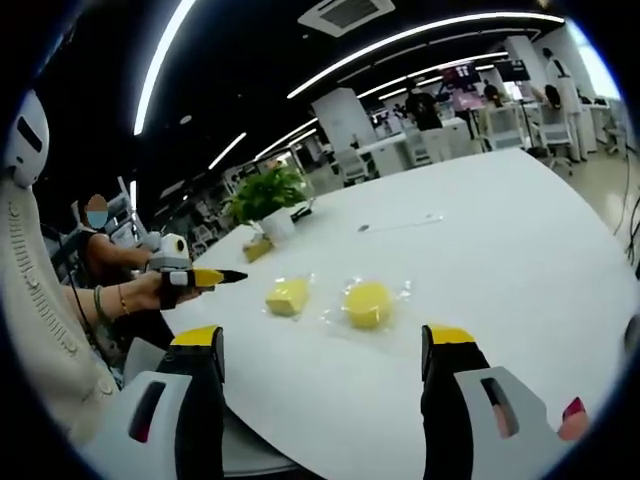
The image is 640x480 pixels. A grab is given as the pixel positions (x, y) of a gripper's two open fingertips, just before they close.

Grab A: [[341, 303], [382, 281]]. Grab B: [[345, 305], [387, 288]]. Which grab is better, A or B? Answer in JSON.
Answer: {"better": "B", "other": "slips"}

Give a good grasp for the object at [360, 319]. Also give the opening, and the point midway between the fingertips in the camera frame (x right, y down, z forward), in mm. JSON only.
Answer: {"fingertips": [[346, 320], [393, 297]], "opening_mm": 90, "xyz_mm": [83, 125, 340]}

